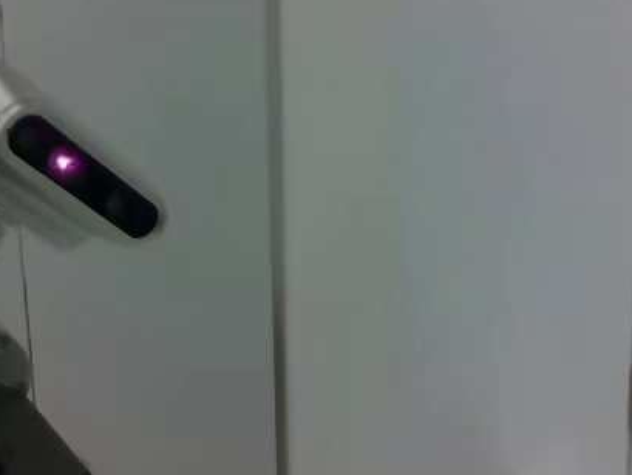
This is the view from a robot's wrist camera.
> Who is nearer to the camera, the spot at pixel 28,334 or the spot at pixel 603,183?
the spot at pixel 603,183
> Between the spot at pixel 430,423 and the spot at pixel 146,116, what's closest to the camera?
the spot at pixel 430,423
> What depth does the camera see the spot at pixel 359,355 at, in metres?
1.02 metres
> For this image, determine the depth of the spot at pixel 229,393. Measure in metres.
1.48 metres
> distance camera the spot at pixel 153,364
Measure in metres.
1.47 metres
